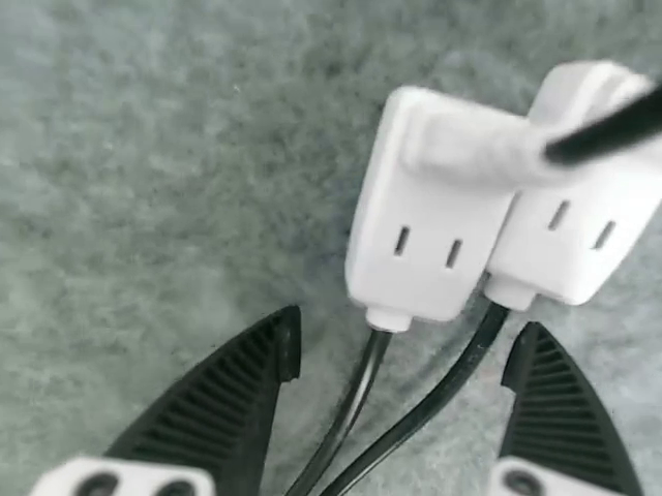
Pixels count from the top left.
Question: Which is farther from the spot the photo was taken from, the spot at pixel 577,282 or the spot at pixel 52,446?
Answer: The spot at pixel 52,446

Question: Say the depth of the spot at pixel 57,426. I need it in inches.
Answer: 5.5 inches

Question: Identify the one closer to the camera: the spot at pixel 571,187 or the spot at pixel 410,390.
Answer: The spot at pixel 571,187

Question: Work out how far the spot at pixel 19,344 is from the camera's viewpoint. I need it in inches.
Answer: 5.1 inches

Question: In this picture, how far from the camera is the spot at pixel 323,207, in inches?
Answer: 4.7 inches

